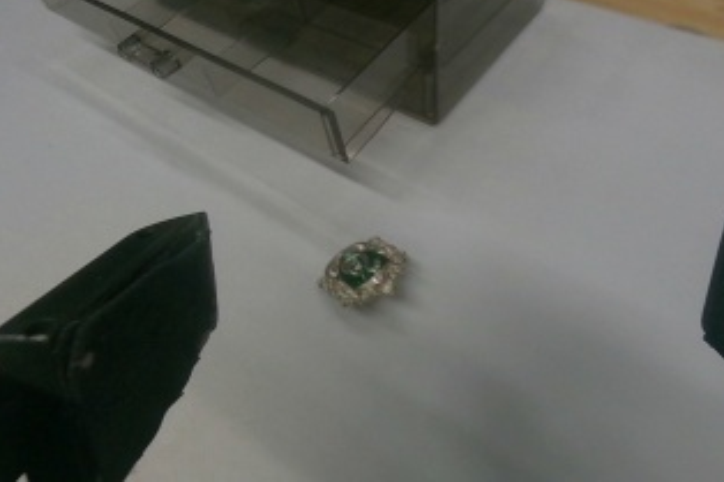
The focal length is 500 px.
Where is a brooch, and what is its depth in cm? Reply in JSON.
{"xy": [365, 273], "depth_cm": 20.7}
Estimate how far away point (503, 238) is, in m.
0.224
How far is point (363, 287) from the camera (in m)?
0.204
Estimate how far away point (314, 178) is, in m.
0.250
